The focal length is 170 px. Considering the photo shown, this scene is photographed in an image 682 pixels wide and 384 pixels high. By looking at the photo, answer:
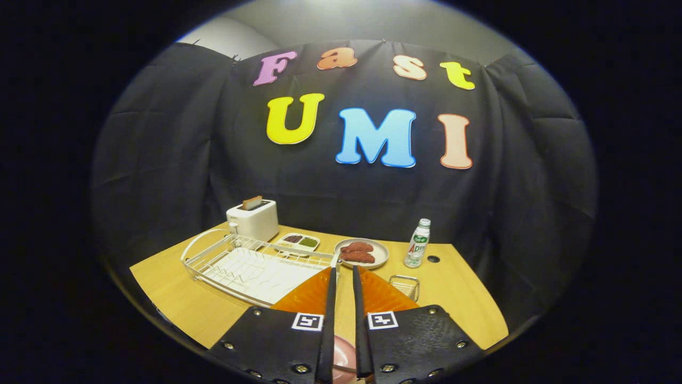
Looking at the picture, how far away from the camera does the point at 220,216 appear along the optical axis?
33.80 inches

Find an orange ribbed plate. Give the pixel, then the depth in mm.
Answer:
(311, 296), 90 mm

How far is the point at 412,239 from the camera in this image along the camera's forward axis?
52.8 centimetres

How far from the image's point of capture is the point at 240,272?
0.416 metres

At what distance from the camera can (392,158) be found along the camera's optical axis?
70.9 cm

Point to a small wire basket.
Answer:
[405,286]

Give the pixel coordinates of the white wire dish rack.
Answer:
(250,266)

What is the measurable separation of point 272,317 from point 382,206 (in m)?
0.730

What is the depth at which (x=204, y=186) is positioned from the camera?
0.788m

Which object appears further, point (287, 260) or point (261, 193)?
point (261, 193)

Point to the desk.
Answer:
[176,298]

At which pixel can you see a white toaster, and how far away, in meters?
(252, 219), 0.543 meters

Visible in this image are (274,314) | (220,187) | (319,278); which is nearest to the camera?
(274,314)

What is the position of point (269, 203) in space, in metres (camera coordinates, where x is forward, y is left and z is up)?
(0.677, 0.316, -0.022)

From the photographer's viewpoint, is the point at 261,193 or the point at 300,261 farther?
the point at 261,193

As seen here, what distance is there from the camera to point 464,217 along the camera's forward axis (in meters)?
0.703

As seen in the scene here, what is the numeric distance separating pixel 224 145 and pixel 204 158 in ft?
0.533

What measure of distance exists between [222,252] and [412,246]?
0.667 metres

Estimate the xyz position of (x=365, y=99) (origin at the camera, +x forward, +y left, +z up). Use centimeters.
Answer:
(67.8, -9.0, 52.4)

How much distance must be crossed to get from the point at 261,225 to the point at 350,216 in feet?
1.279

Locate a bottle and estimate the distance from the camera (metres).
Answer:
(417, 243), 0.508 metres

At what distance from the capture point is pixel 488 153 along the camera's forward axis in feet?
2.018

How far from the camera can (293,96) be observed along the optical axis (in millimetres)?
716
